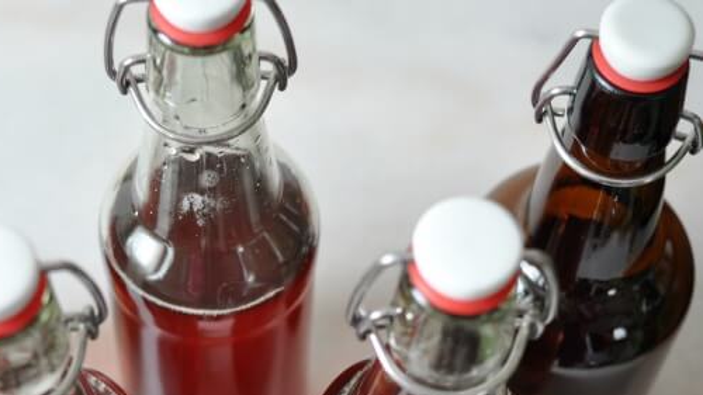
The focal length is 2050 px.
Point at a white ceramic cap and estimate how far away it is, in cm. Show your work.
Position in the image: (467, 249)
Endpoints: (414, 255), (522, 243)
Size in pixels = √((522 − 414)² + (255 − 243)²) = 109 px
True size ≈ 2.9 cm
Distance from the camera = focal length × true size ÷ size in pixels = 2050 × 2.9 ÷ 109 = 54.5 cm
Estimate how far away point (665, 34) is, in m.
0.595
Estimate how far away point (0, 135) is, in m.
0.833
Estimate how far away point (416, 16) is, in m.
0.857
